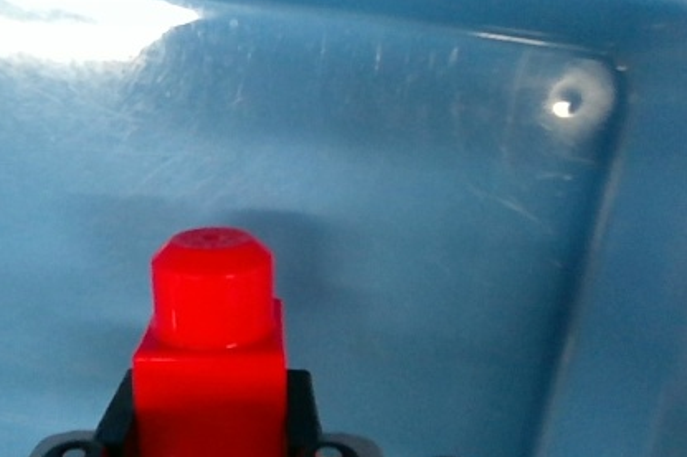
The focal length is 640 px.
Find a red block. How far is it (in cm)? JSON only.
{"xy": [208, 360], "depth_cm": 13.0}
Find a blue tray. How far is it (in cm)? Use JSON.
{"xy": [14, 60], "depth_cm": 16.1}
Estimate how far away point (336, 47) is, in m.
0.158
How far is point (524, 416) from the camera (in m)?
0.180
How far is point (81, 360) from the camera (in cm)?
17.9
